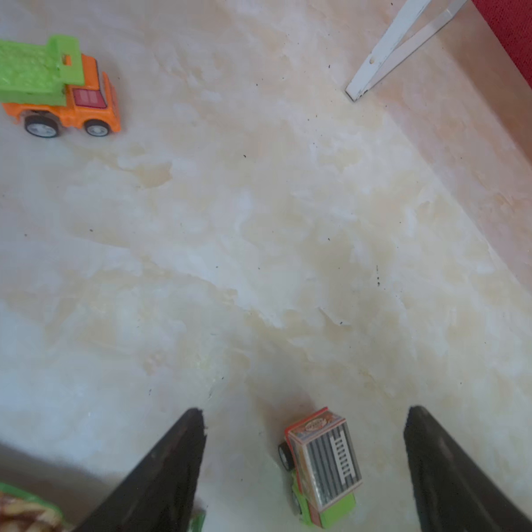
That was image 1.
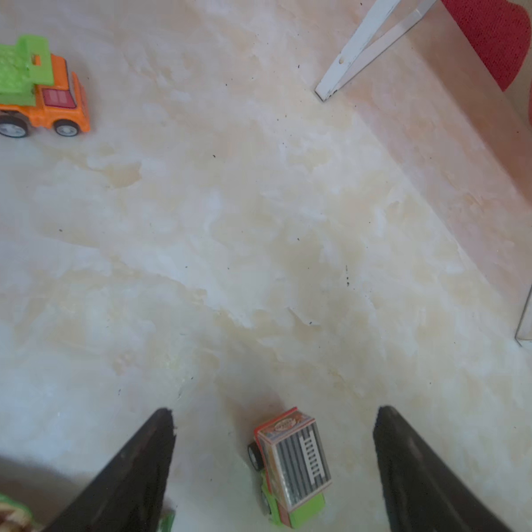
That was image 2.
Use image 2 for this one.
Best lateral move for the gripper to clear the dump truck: right.
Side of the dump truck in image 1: left.
